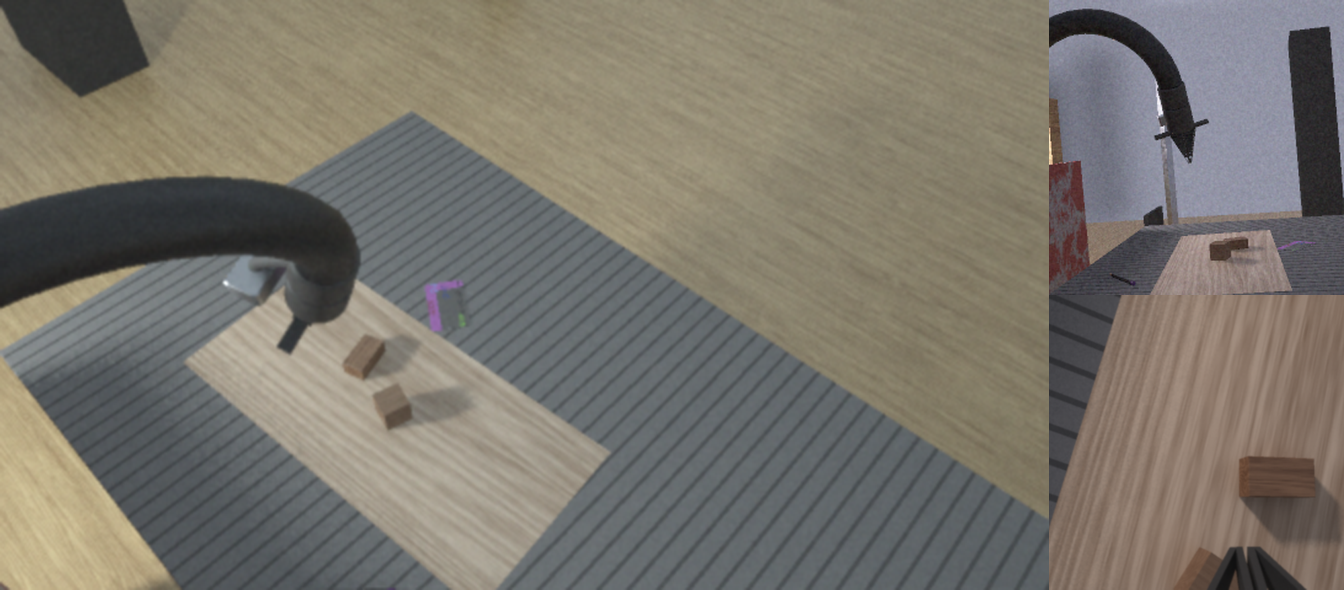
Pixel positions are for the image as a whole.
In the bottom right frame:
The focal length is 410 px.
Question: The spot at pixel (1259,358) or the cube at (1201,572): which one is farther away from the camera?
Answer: The spot at pixel (1259,358), by depth.

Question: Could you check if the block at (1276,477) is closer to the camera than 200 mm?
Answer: No

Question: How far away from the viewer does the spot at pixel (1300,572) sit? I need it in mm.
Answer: Looks like 322 mm.

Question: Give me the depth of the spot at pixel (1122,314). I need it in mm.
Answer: About 321 mm from the camera.

